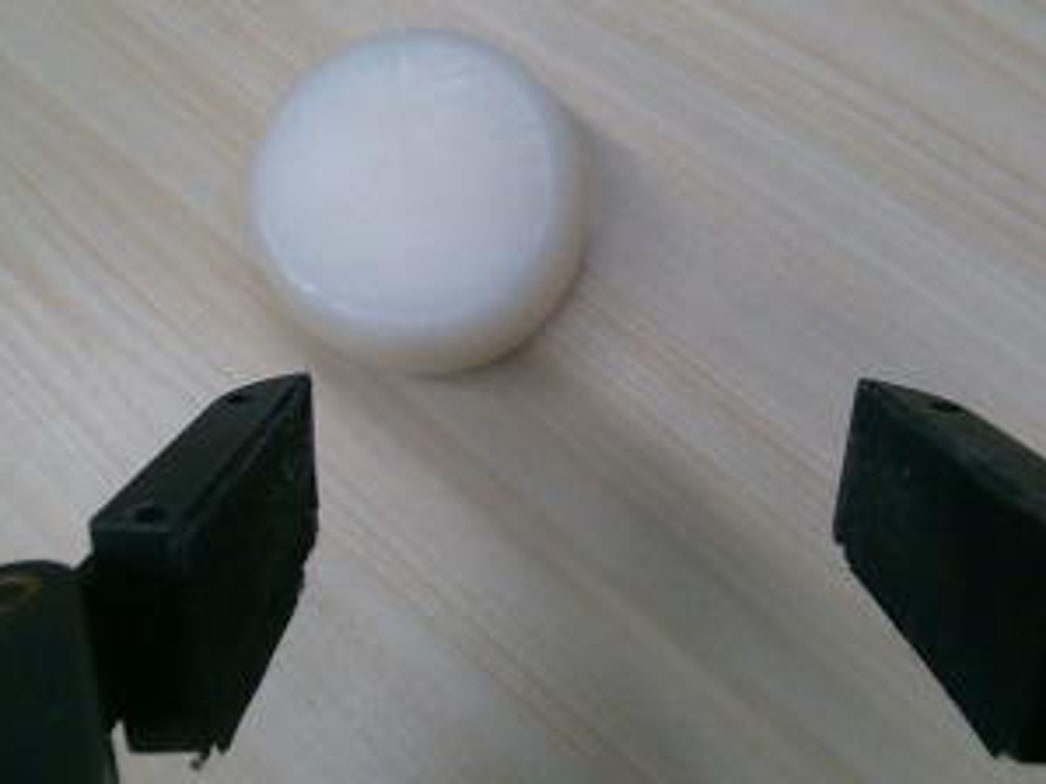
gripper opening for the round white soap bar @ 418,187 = 6.0 centimetres
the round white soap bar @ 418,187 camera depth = 13.9 centimetres
